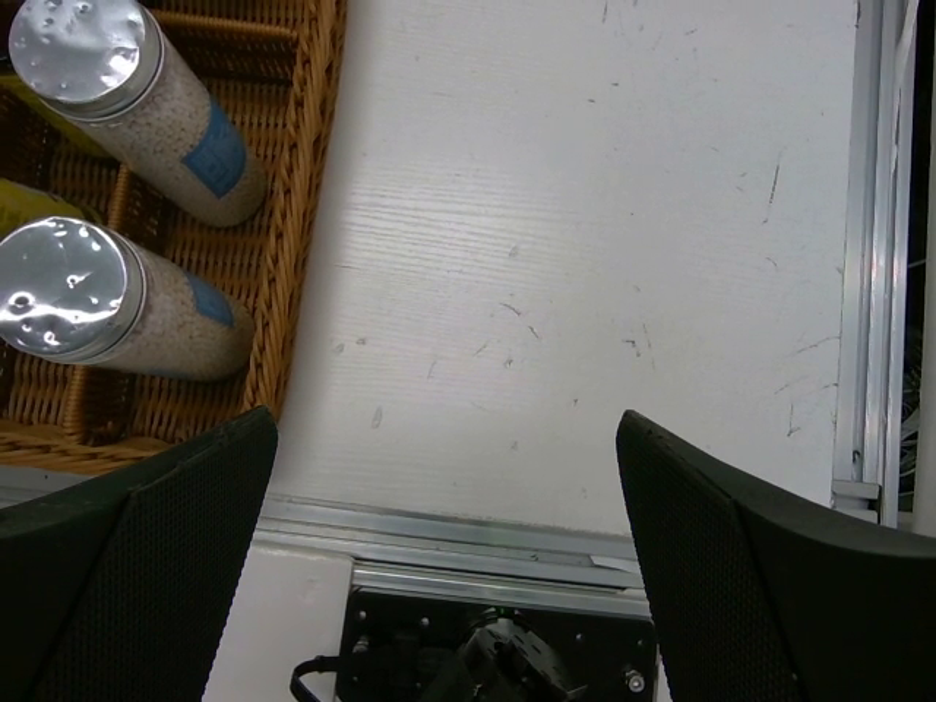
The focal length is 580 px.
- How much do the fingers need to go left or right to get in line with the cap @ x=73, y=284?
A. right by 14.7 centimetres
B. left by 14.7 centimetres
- B. left by 14.7 centimetres
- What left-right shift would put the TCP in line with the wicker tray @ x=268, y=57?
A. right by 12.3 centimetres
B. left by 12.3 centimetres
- B. left by 12.3 centimetres
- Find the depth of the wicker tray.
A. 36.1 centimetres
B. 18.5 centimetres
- A. 36.1 centimetres
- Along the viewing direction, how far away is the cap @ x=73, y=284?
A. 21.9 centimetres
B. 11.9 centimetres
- A. 21.9 centimetres
